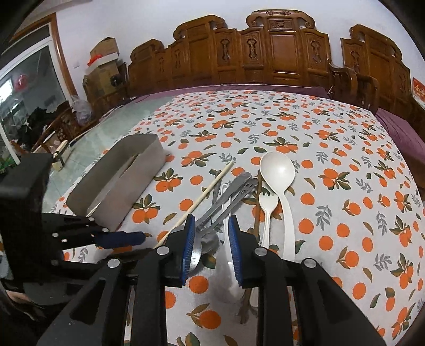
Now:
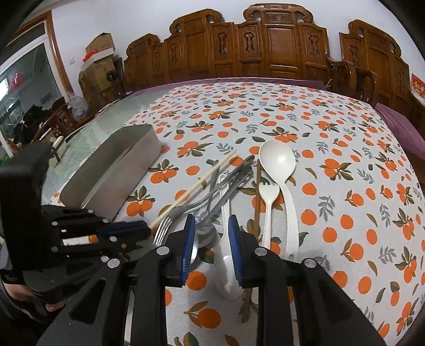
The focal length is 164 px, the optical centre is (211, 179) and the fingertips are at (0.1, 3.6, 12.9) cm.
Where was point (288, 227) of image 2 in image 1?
[286, 236]
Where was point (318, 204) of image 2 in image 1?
[315, 213]
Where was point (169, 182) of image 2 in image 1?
[174, 191]
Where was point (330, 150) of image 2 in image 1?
[329, 160]
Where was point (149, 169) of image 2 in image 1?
[154, 177]
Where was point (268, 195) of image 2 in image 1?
[268, 205]
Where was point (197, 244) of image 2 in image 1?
[200, 251]
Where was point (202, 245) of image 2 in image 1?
[204, 251]
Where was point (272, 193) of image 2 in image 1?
[271, 203]
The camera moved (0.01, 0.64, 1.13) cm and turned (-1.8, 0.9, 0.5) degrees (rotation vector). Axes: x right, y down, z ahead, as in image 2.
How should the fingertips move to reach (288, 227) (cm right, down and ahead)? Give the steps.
Match in image 1: (286, 236)
Lens distortion: too large to triangulate
Depth by eye ≈ 14.0 cm
Right of the camera ≈ 7.4 cm
Down from the camera ≈ 4.6 cm
From the fingertips = (right, down, depth) - fingertips = (7.4, 4.6, 14.0) - (0.1, 3.6, 12.9) = (7.3, 1.0, 1.1) cm
Between the fingers? no
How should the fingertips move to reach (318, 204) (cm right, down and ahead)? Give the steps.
Match in image 1: (315, 213)
Lens distortion: too large to triangulate
Depth by eye ≈ 17.0 cm
Right of the camera ≈ 13.2 cm
Down from the camera ≈ 3.0 cm
From the fingertips = (right, down, depth) - fingertips = (13.2, 3.0, 17.0) - (0.1, 3.6, 12.9) = (13.1, -0.6, 4.1) cm
Between the fingers? no
